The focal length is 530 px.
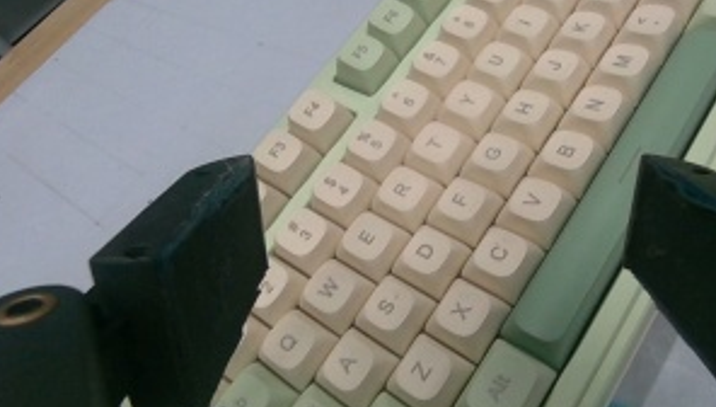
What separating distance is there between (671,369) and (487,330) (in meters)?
0.055

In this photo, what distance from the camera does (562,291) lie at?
0.428 feet

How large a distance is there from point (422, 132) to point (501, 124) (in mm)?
26

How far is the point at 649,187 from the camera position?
0.094 meters

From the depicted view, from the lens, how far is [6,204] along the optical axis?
0.295 metres

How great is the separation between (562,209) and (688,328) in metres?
0.062

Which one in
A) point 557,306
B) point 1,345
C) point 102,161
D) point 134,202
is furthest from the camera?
point 102,161

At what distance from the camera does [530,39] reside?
0.176 meters

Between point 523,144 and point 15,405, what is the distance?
0.457 ft

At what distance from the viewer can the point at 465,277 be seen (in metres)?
0.146

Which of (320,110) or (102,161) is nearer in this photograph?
(320,110)

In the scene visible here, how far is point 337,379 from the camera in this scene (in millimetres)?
139

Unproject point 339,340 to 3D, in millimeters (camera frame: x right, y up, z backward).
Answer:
(-5, -39, -152)

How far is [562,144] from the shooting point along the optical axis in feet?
0.497

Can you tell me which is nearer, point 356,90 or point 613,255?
point 613,255

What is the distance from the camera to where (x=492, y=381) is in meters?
0.126

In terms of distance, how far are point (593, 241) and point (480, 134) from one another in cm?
5.3

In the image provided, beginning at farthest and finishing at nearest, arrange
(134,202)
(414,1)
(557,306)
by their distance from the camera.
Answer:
(134,202), (414,1), (557,306)

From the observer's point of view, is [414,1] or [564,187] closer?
[564,187]

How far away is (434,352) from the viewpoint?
0.134m

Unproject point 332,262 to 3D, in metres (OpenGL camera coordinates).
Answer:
(-0.007, -0.018, -0.159)

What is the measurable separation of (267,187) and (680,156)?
5.07 inches

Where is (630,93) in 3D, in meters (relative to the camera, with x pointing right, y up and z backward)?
(0.084, 0.034, -0.155)
